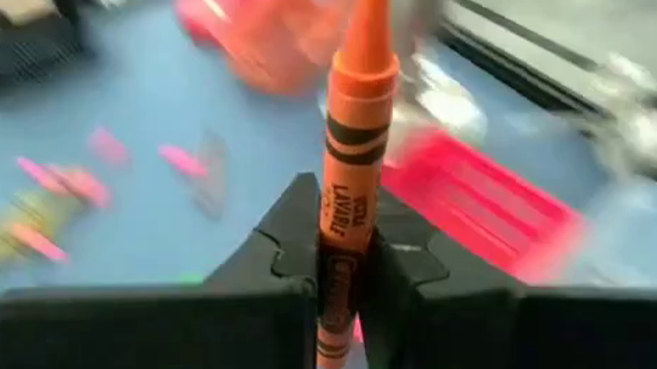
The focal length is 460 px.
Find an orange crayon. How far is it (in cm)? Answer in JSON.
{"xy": [365, 60], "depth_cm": 5.7}
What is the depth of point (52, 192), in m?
0.415
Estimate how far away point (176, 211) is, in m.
0.385
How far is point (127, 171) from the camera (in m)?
0.427
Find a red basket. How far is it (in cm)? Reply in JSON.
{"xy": [517, 227], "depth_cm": 31.0}
